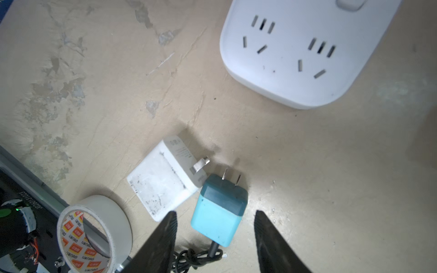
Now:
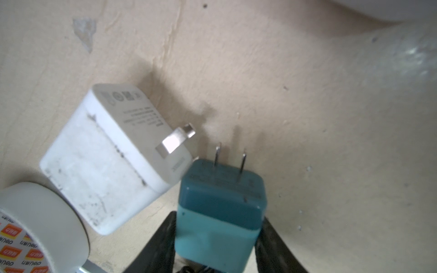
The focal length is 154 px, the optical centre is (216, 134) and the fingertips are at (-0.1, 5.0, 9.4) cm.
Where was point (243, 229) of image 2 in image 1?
[233, 214]
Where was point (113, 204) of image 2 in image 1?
[166, 200]
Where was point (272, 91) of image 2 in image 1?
[250, 139]
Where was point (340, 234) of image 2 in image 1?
[299, 224]
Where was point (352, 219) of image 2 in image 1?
[304, 213]
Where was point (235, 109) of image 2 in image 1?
[231, 148]
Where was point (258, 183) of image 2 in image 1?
[244, 192]
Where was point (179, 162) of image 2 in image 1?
[201, 177]
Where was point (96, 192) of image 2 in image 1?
[157, 193]
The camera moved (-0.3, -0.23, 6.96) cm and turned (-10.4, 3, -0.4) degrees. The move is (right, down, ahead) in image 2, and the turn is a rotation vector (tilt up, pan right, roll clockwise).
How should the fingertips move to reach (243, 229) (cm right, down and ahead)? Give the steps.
In image 1: (233, 214)
Lens distortion: small
Without the rotation = (233, 214) rotated by (10.4, -3, 0.4) degrees = (224, 181)
Shift in y = 181 - 229 = -48 px
Pixels from centre = 181 - 134 = 47 px
Depth = (focal length * move down - pixels from centre * move ahead) / shift = (154 * (-0.23) - 47 * 6.96) / (-48) = (-35.42 - 327.12) / (-48) = -362.54 / (-48) = 7.6 cm
Right of the camera ~ 1.3 cm
Down from the camera ~ 4.3 cm
Offset = (right, down, depth) - fingertips = (1.3, 4.3, 7.6) - (-0.1, 5.0, 9.4) = (1.4, -0.7, -1.8) cm
If I closed now, would that point be between the fingertips? maybe
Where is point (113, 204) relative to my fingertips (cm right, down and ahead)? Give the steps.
In image 1: (166, 200)
Lens distortion: small
Without the rotation = (166, 200) rotated by (10.4, -3, 0.4) degrees = (160, 169)
Shift in x = 160 - 113 = 47 px
Pixels from centre = 160 - 216 = -56 px
Depth = (focal length * move right - pixels from centre * move ahead) / shift = (154 * (-0.3) - (-56) * 6.96) / 47 = (-46.2 - (-389.76)) / 47 = 343.56 / 47 = 7.3 cm
Right of the camera ~ -4.9 cm
Down from the camera ~ 3.1 cm
Offset = (right, down, depth) - fingertips = (-4.9, 3.1, 7.3) - (-0.1, 5.0, 9.4) = (-4.8, -1.9, -2.1) cm
If I closed now, would that point be between the fingertips? no
